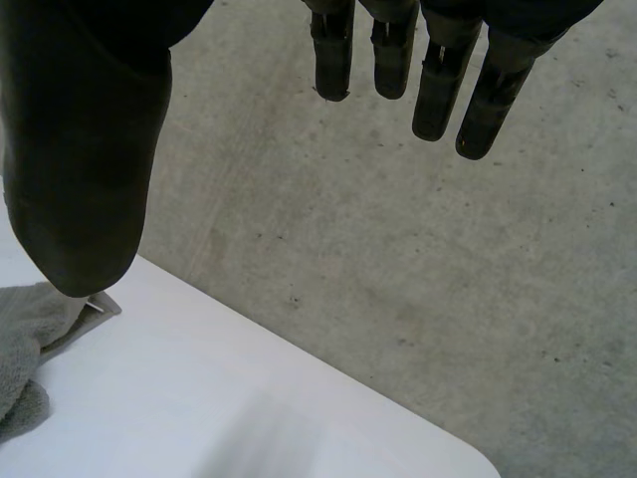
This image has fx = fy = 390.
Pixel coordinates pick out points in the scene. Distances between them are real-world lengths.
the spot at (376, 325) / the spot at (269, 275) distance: 0.214 meters
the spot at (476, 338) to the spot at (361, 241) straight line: 0.254 meters
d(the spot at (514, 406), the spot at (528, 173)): 0.395 meters
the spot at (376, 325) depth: 0.697 meters
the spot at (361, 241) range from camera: 0.681 meters
